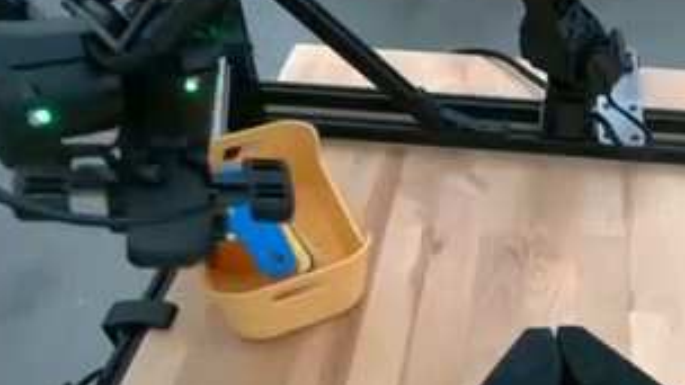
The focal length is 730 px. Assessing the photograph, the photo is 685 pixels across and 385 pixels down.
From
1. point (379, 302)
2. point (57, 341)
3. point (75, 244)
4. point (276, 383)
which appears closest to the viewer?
point (276, 383)

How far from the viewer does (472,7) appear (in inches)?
102.13

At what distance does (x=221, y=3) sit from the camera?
1.455 feet

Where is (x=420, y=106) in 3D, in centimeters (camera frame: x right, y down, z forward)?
(8.5, -9.0, 78.0)

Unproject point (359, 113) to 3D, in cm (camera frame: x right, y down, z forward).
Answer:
(2.2, -8.8, 83.6)

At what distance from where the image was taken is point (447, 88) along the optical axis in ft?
2.87

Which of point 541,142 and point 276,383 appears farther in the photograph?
point 541,142

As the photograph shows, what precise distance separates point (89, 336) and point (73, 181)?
129.0cm

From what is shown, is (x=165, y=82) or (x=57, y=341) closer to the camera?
(x=165, y=82)

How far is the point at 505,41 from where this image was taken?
2420mm

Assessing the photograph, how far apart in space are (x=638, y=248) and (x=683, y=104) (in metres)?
0.24

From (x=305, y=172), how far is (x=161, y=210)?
234 millimetres

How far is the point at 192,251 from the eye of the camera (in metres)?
0.48

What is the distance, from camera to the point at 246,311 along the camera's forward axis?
1.997 feet

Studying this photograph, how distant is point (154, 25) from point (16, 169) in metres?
0.11

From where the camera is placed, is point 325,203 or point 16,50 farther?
point 325,203

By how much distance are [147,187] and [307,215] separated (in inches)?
8.33

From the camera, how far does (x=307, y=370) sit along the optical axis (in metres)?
0.61

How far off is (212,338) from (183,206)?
0.20 meters

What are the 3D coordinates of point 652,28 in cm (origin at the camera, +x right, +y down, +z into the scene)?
(106.1, -57.0, 239.5)

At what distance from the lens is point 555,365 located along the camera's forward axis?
85 millimetres

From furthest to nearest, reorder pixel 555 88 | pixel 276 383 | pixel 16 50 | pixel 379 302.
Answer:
1. pixel 555 88
2. pixel 379 302
3. pixel 276 383
4. pixel 16 50

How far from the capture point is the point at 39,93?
16.61 inches
